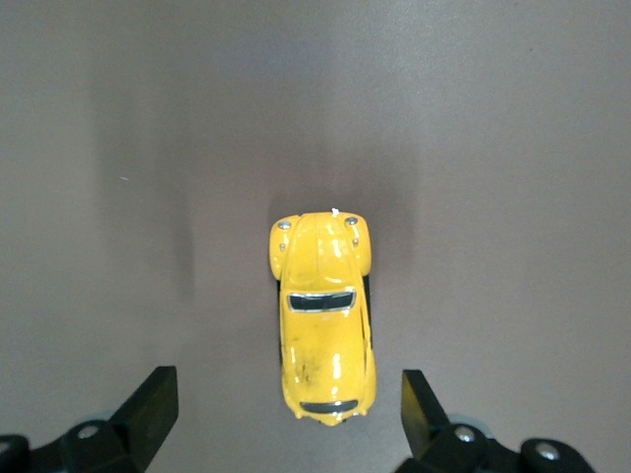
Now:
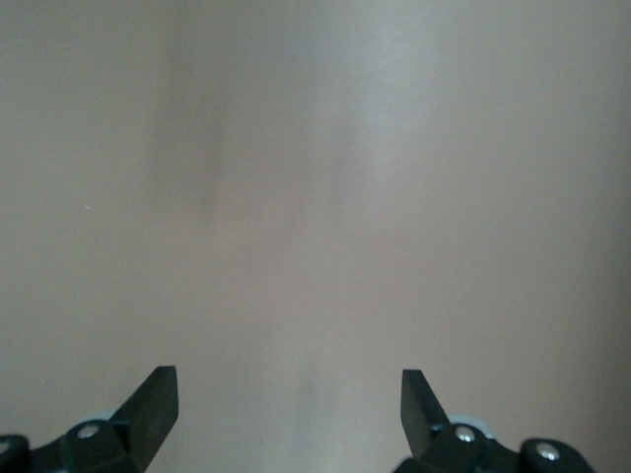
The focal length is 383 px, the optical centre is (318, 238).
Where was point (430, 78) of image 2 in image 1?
out of view
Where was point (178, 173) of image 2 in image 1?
[244, 111]
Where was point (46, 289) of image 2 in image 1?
[87, 303]
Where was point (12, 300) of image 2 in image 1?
[45, 322]
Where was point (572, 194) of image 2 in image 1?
out of view
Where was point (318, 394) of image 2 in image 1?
[485, 407]
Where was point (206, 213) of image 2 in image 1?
[294, 166]
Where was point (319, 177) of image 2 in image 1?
[461, 88]
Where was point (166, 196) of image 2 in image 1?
[231, 149]
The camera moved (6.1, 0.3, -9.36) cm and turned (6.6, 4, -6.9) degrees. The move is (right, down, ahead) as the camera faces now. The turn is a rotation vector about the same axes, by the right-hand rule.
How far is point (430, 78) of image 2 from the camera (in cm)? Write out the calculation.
In image 1: out of view, so can't triangulate
Depth ≈ 29.0 cm
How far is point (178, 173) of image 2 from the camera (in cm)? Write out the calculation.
In image 1: (244, 111)
Lens distortion: small
Corrected for the turn = (244, 111) rotated by (-6.6, -4, 6.9) degrees = (232, 148)
Shift in x = 232 - 178 = 54 px
Pixels from centre = 232 - 318 = -86 px
Depth = (focal length × move right - pixels from centre × move ahead) / shift = (383 × 6.1 - (-86) × (-9.36)) / 54 = (2336.3 - 804.96) / 54 = 1531.34 / 54 = 28.4 cm
